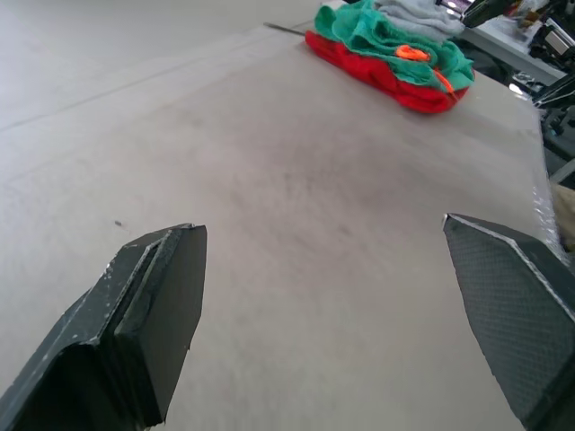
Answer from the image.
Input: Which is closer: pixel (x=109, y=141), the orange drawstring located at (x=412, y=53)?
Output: pixel (x=109, y=141)
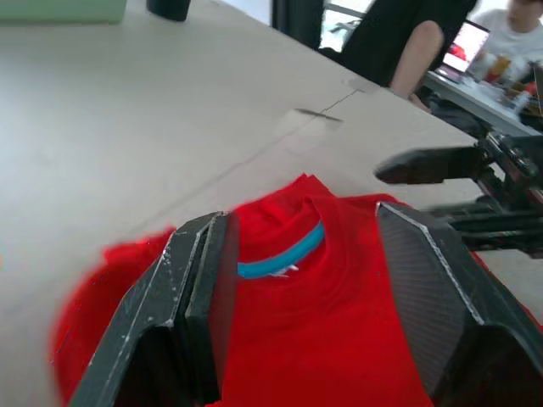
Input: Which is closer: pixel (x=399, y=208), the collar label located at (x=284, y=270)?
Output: pixel (x=399, y=208)
